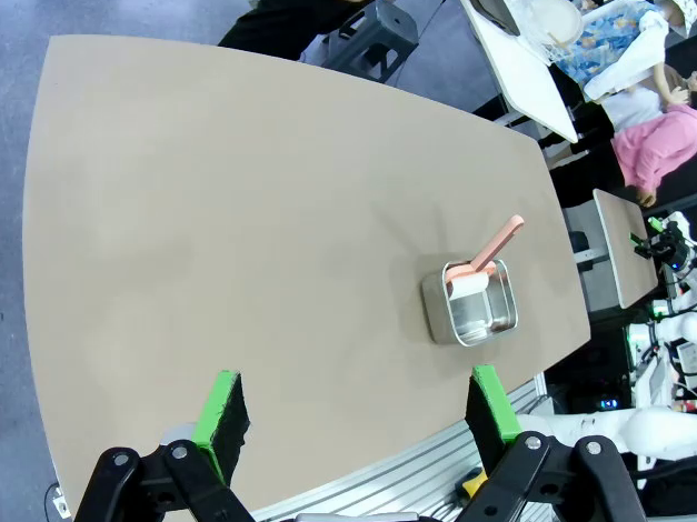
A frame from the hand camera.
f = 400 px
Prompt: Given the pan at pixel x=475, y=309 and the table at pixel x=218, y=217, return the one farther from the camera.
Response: Looks like the pan.

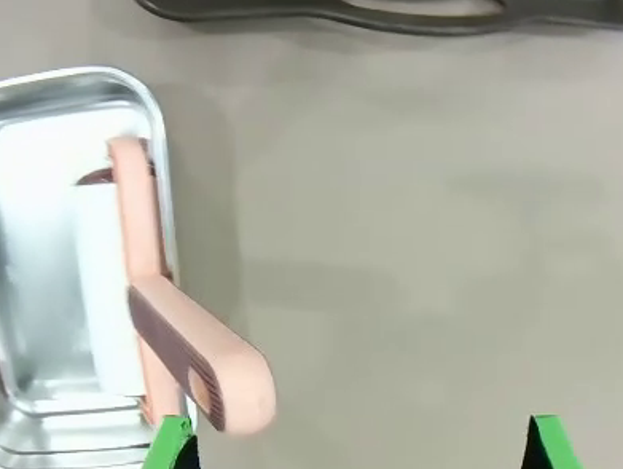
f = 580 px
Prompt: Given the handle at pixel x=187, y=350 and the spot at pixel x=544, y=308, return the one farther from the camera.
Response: Looks like the spot at pixel x=544, y=308.

